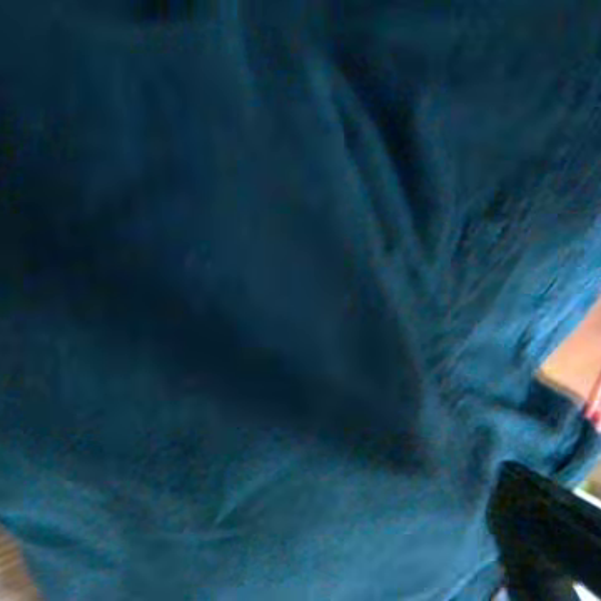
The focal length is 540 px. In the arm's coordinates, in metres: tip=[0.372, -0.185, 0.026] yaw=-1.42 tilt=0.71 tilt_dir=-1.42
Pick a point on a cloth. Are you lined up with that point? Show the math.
Cloth: pixel (231, 226)
Going straight down, the gripper lands at: (174, 438)
Gap right in the picture ≈ 0.015 m
Gap up in the picture ≈ 0.041 m
Picture right, in the arm's axes = (cos(yaw), sin(yaw)) = (cos(-1.42), sin(-1.42)) = (0.150, -0.989)
Picture up, in the arm's axes = (-sin(yaw), cos(yaw)) = (0.989, 0.150)
Move = gap right × picture right + gap up × picture up = 0.015 × (0.150, -0.989) + 0.041 × (0.989, 0.150) = (0.043, -0.009) m
New position = tip + move = (0.372, -0.185) + (0.043, -0.009) = (0.415, -0.194) m
Distance to move = √(0.043² + (-0.009)²) = 0.044 m
Lined up (within 0.02 m)? 0.044 ≥ 0.02, so no
